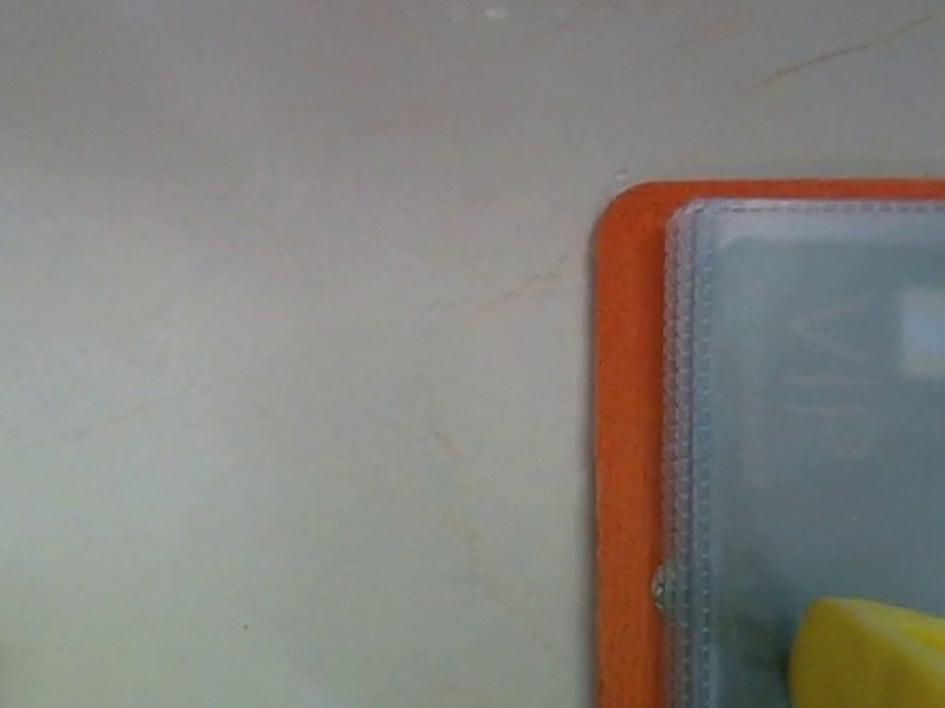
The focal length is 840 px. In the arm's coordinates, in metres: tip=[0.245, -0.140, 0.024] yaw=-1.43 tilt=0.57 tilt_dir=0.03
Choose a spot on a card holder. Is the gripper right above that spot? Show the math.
Card holder: at (628, 467)
Where the gripper would land: (366, 621)
Gap right in the image ≈ 0.033 m
Gap up in the image ≈ 0.019 m
Image right, in the arm's axes = (cos(yaw), sin(yaw)) = (cos(-1.43), sin(-1.43)) = (0.140, -0.990)
Image up, in the arm's axes = (-sin(yaw), cos(yaw)) = (0.990, 0.140)
Move = gap right × image right + gap up × image up = 0.033 × (0.140, -0.990) + 0.019 × (0.990, 0.140) = (0.023, -0.030) m
New position = tip + move = (0.245, -0.140) + (0.023, -0.030) = (0.268, -0.170) m
Length of the move = √(0.023² + (-0.030)²) = 0.038 m
Lined up (within 0.02 m)? 0.038 ≥ 0.02, so no
